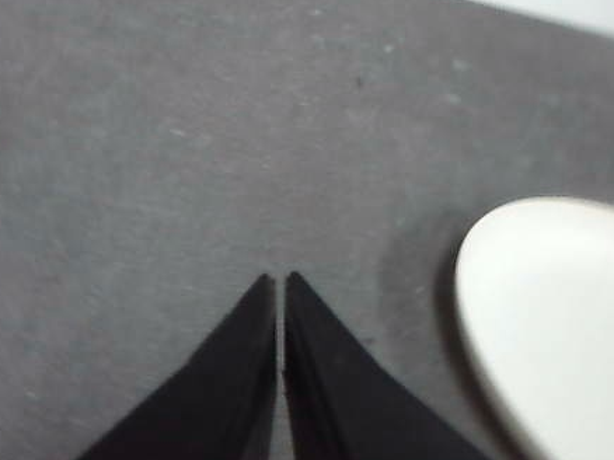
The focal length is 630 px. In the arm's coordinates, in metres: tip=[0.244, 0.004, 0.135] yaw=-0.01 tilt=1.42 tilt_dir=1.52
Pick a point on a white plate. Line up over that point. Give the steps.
White plate: pixel (589, 300)
Where the gripper would land: below the image
Gap right in the image ≈ 0.189 m
Gap up in the image ≈ 0.155 m
Image right, in the arm's axes = (cos(yaw), sin(yaw)) = (cos(-0.01), sin(-0.01)) = (1.000, -0.010)
Image up, in the arm's axes = (-sin(yaw), cos(yaw)) = (0.010, 1.000)
Move = gap right · image right + gap up · image up = 0.189 · (1.000, -0.010) + 0.155 · (0.010, 1.000) = (0.191, 0.153) m
New position = tip + move = (0.244, 0.004) + (0.191, 0.153) = (0.435, 0.157) m
Length of the move = √(0.191² + 0.153²) = 0.245 m
Lined up before moving (within 0.02 m)? 0.245 ≥ 0.02, so no
